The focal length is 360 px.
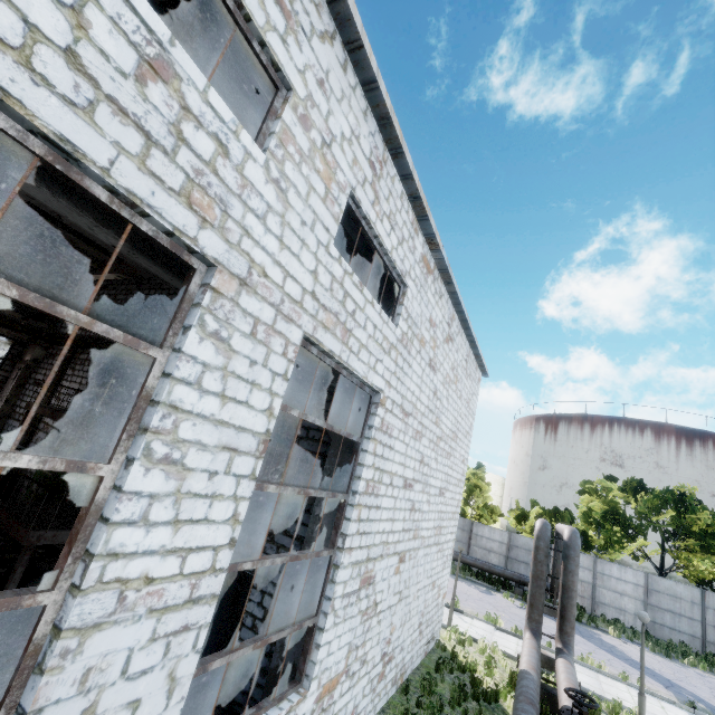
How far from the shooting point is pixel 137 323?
13.9 m

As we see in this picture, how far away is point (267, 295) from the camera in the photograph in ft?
14.1

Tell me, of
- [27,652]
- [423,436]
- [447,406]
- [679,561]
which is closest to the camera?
[27,652]

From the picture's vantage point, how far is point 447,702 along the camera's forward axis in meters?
9.95

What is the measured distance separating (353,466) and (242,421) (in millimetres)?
3359

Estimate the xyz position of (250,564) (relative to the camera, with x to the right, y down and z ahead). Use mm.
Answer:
(-1385, 2690, 4641)

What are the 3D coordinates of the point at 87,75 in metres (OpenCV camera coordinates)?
(-1.93, -2.01, 2.55)

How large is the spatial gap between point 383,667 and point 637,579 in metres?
25.7

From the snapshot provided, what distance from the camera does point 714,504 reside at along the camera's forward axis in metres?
69.9

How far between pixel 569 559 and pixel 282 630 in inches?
504

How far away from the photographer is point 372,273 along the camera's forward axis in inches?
383

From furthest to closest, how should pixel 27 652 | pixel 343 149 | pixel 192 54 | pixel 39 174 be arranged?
pixel 192 54
pixel 343 149
pixel 39 174
pixel 27 652

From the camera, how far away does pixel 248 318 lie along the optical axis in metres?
4.06

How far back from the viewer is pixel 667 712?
1304cm

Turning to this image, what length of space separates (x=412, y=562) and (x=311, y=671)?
4823mm

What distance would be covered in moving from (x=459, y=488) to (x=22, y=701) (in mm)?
14283

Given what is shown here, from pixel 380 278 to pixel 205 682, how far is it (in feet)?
32.6

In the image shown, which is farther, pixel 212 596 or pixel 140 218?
pixel 212 596

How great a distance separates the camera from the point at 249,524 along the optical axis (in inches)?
333

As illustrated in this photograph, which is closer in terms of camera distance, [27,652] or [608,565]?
[27,652]

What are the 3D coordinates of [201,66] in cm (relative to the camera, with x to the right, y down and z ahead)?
(-272, -509, 625)

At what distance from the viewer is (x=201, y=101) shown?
3.33 metres

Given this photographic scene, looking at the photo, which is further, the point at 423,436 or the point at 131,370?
the point at 131,370
